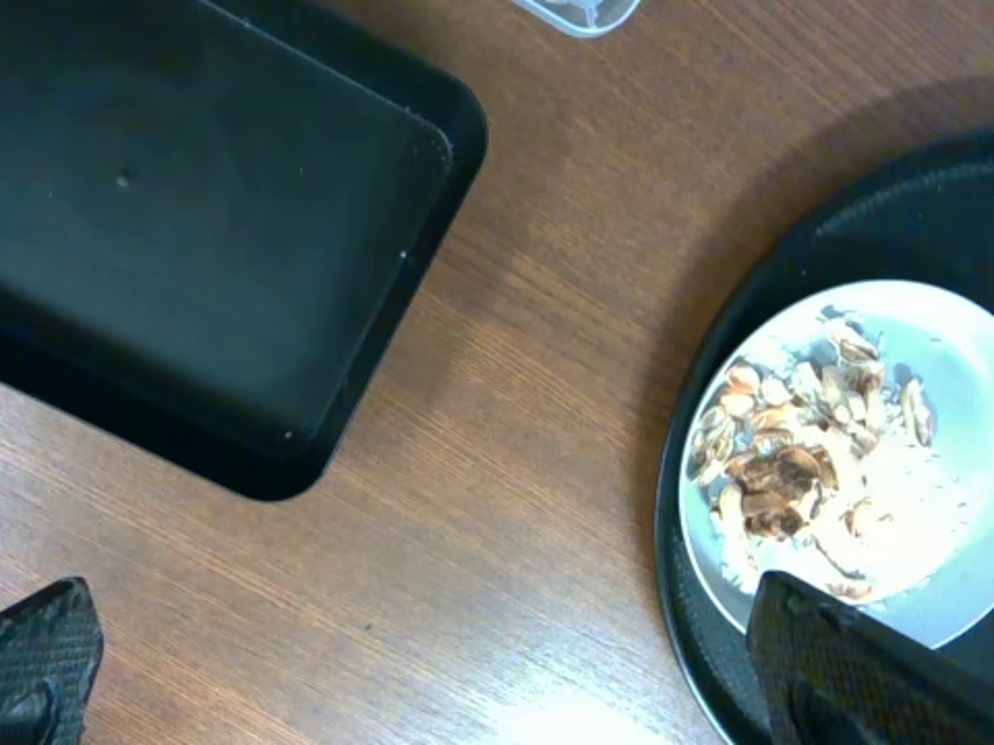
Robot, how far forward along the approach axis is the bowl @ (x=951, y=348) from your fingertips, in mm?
219 mm
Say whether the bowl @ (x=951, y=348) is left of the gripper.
no
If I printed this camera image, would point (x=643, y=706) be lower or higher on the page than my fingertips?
lower
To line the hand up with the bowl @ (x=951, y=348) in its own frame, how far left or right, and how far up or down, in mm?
right: 247 mm and down: 56 mm
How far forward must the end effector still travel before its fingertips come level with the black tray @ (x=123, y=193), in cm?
22.6 cm
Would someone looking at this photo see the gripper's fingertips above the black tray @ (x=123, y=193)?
no
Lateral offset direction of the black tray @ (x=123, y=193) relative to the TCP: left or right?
left
